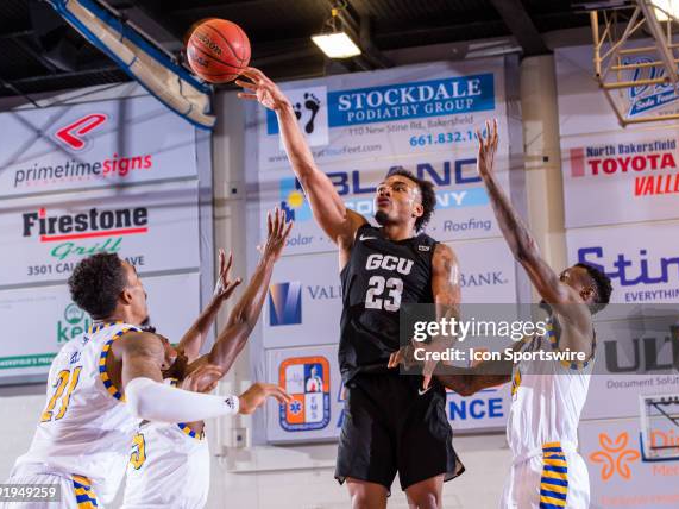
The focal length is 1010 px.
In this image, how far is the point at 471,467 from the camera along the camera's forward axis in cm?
992

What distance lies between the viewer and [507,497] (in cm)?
540

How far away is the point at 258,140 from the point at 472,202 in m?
2.48

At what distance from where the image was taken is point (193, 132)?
11.3 metres

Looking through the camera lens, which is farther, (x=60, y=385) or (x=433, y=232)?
(x=433, y=232)

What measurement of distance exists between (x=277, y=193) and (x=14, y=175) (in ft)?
10.7

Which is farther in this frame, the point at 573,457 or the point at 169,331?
the point at 169,331

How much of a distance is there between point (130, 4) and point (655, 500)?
731 cm

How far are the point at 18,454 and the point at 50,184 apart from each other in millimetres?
3069

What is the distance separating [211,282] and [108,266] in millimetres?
6207

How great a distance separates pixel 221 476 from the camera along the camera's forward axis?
10.5 metres

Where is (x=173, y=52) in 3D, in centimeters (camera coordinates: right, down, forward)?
(-194, -234, 1169)

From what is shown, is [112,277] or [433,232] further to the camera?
[433,232]

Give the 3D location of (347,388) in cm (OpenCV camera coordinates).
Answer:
(4, 71, 534)

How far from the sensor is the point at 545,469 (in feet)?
17.4

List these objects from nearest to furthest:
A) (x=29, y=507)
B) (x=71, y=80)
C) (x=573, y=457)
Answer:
(x=29, y=507) < (x=573, y=457) < (x=71, y=80)

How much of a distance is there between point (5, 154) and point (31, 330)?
2203 millimetres

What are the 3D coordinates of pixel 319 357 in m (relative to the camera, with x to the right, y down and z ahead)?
(-0.21, 1.06, 10.32)

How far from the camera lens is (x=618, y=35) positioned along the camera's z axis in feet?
34.6

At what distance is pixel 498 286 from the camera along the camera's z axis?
9.99 m

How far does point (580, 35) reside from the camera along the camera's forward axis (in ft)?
35.8

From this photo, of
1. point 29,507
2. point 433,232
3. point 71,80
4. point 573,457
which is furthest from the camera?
point 71,80

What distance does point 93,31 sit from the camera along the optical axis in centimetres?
930
